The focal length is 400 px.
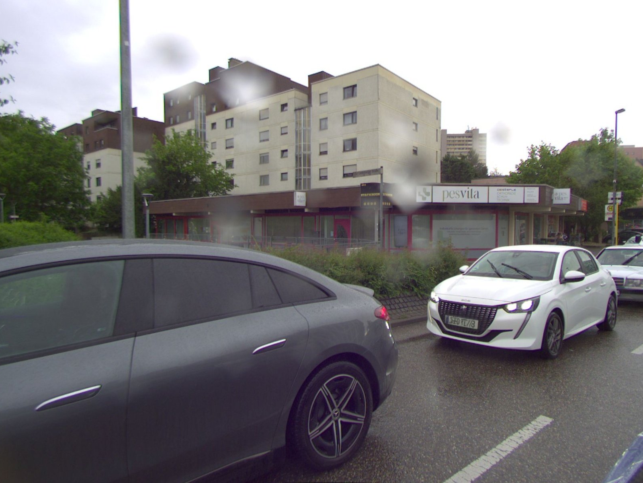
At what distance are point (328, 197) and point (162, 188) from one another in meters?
21.7

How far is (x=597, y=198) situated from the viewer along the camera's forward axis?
119ft

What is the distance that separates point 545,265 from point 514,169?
46.2 meters

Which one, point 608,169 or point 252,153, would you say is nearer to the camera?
point 608,169

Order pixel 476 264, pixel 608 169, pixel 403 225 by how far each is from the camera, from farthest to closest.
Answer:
pixel 608 169
pixel 403 225
pixel 476 264

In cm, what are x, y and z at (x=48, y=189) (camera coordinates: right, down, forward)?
(-2498, -461, 3711)

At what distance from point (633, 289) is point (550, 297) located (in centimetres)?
564

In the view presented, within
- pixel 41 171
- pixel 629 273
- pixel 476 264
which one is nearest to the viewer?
pixel 476 264

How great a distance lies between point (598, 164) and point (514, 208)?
65.7 ft

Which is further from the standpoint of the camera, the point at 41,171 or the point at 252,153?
the point at 252,153

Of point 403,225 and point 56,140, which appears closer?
point 403,225

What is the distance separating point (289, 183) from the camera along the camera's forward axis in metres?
48.3

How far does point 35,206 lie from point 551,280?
161ft

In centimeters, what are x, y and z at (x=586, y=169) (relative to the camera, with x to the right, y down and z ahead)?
(2678, -699, 3950)

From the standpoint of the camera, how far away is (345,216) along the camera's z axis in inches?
1085

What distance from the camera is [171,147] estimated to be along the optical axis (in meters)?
39.0

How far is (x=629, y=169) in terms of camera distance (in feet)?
136

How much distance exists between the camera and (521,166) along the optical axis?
4343 cm

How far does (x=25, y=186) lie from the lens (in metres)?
35.6

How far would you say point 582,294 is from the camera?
5670 mm

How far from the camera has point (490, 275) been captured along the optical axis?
583cm

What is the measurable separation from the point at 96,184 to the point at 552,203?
6338cm

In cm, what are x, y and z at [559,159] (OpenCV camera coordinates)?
(2451, -808, 4047)
